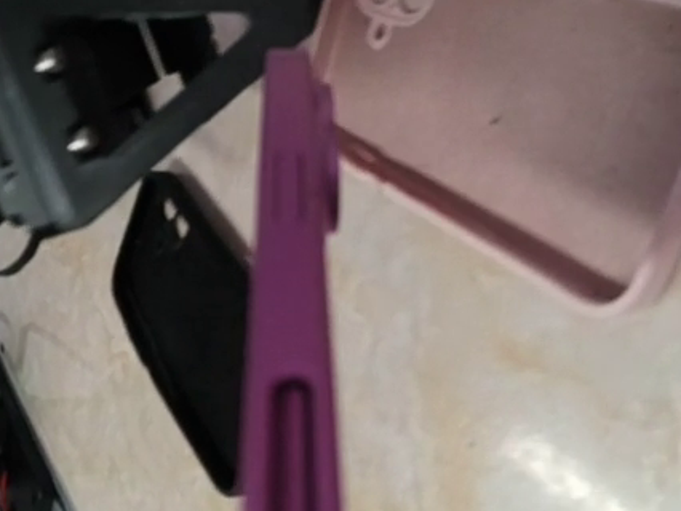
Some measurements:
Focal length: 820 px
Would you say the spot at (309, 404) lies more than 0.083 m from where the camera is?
nope
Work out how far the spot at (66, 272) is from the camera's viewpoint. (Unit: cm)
49.8 cm or so.
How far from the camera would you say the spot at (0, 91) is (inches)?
Depth: 7.4 in.
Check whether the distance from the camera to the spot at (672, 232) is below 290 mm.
yep
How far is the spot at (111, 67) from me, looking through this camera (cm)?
26.7 cm or so.
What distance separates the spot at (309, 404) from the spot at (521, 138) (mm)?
They're about 167 mm apart.
